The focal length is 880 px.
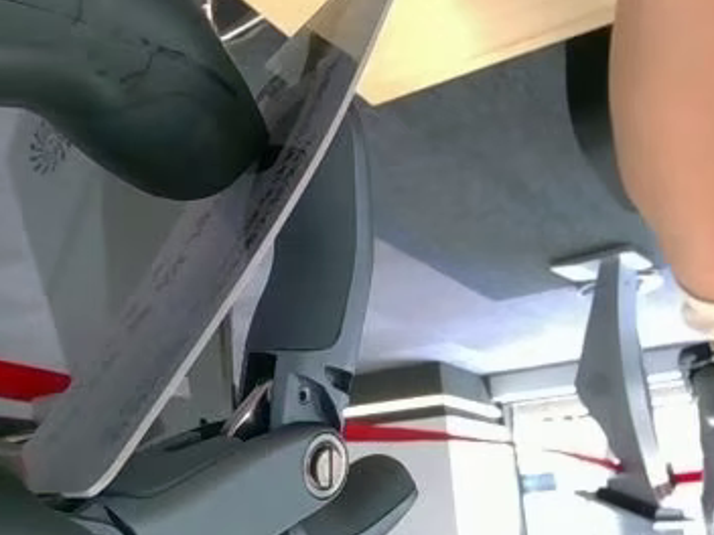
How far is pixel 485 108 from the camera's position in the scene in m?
2.438

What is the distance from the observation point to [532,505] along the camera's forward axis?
20.981ft

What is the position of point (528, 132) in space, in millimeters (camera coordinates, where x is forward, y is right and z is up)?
(2627, 483, 391)

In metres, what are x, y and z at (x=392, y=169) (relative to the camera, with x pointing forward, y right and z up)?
(2.756, 0.099, 0.305)

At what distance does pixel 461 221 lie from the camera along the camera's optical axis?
10.827 ft

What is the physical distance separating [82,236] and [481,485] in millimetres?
5088

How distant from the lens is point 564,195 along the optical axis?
314.9 centimetres

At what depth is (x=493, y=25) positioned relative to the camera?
585 mm

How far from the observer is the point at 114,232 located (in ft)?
3.608

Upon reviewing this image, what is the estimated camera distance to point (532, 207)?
3231 millimetres

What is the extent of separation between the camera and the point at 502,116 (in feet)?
8.227
